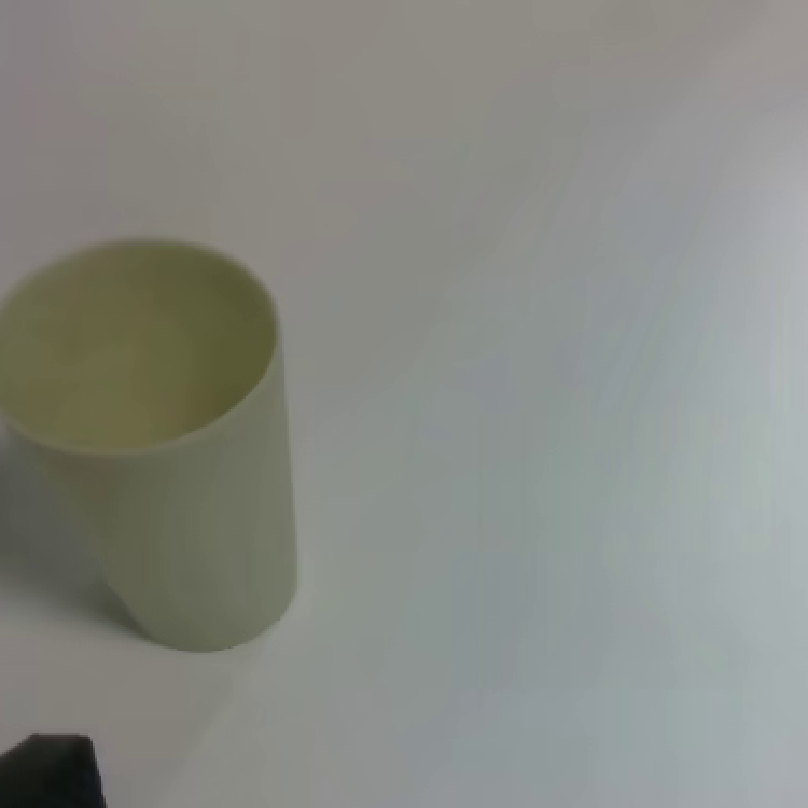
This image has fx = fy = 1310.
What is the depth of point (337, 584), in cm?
40.7
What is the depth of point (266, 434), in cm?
32.2
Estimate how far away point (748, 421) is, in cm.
46.6
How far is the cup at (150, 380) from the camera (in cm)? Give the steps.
Physical size ≈ 11.5 cm
Edges: (70, 256), (290, 596)
Size in the image = √((290 - 70)² + (596 - 256)²) = 405 px
Distance from the camera = focal length × physical size / size in the image = 1310 × 11.5 / 405 = 37.2 cm
